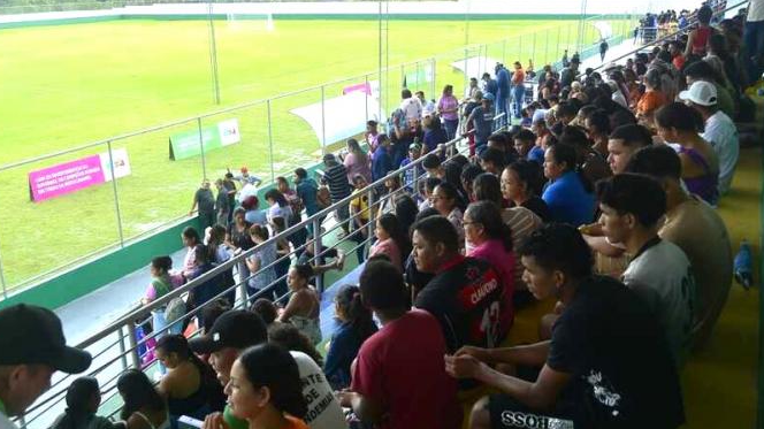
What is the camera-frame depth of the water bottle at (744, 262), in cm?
410.5
